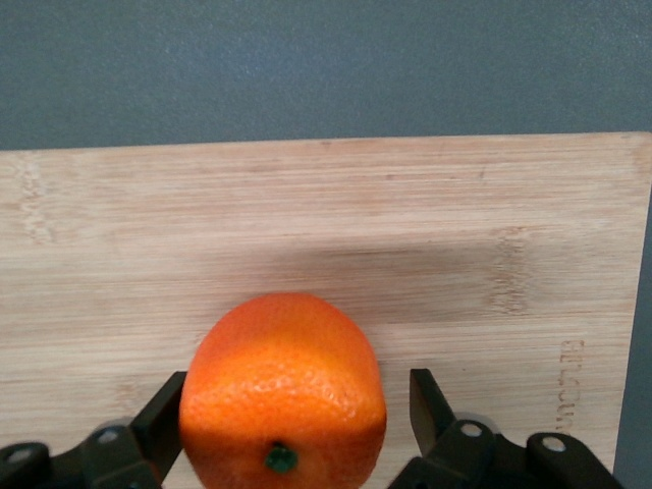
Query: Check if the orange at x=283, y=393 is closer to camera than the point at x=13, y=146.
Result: Yes.
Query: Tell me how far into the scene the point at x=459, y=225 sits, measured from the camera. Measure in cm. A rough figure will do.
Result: It's about 15 cm away.
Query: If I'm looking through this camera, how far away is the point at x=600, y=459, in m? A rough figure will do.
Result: It's roughly 0.18 m from the lens.
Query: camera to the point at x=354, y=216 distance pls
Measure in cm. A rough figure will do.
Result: 15 cm, roughly.
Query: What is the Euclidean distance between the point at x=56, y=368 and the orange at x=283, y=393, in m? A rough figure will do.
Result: The distance is about 0.11 m.
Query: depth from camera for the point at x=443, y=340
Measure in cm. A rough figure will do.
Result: Around 16 cm.
